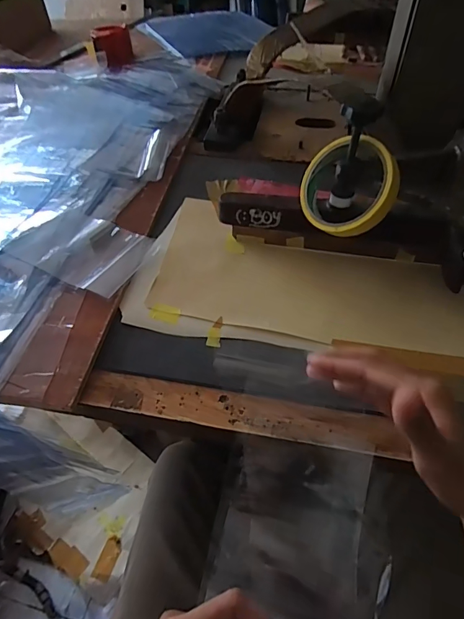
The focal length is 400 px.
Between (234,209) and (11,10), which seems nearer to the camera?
(234,209)

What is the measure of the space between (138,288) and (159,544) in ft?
1.08

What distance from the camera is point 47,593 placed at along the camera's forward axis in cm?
96.7

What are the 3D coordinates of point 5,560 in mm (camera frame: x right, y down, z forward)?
(-570, 631, 1006)

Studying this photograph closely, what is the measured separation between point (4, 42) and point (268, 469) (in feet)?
3.59

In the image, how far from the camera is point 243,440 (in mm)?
323

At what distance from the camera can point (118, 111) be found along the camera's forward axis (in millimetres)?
626

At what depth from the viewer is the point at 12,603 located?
3.112ft

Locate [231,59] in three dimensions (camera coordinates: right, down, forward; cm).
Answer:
(-0.1, -56.7, 90.4)

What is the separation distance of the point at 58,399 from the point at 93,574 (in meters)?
0.91

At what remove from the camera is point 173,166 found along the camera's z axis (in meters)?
0.58

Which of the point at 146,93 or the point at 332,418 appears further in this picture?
the point at 146,93

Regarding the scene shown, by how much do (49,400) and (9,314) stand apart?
0.359 feet

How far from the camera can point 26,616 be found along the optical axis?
0.93 metres

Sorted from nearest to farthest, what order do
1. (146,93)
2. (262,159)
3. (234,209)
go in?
(234,209)
(262,159)
(146,93)

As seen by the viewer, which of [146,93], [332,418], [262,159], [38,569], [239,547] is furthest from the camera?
[38,569]

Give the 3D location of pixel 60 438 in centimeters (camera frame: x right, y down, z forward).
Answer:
(-49.6, 37.4, 115.7)

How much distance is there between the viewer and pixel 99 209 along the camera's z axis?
504mm

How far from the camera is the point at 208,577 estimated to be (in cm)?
27.2

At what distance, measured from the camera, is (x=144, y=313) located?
0.40 meters

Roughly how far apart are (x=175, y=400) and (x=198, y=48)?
1.01 metres

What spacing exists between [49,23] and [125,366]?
45.21 inches

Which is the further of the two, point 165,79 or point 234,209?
point 165,79
